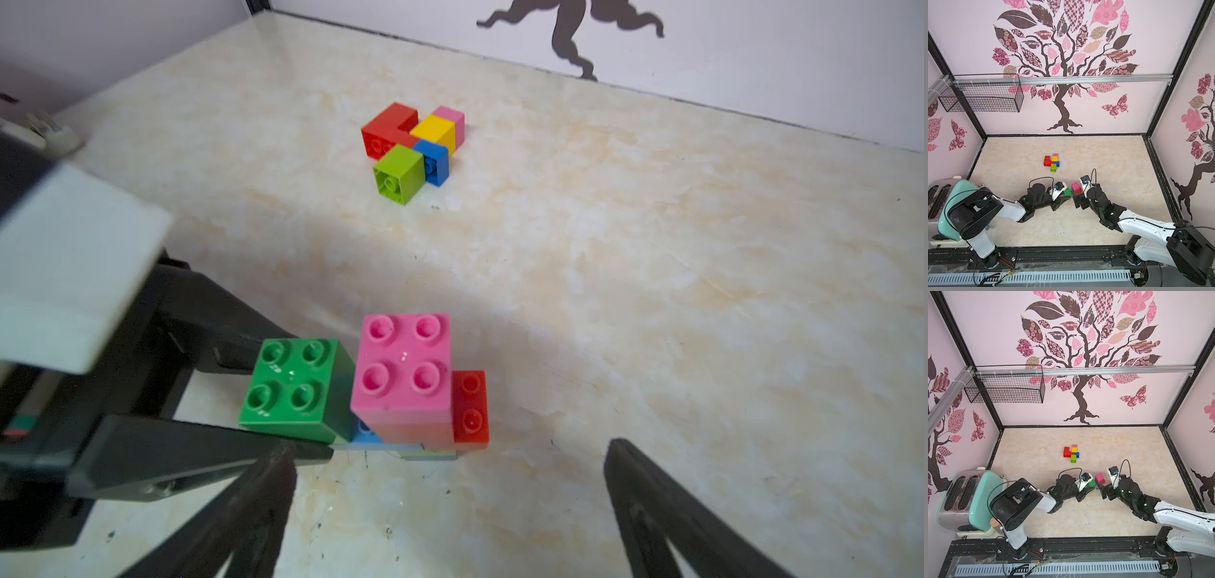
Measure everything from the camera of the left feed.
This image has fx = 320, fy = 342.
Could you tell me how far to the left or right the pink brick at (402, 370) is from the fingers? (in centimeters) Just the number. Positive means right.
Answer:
-1.7
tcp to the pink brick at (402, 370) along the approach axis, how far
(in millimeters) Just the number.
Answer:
22
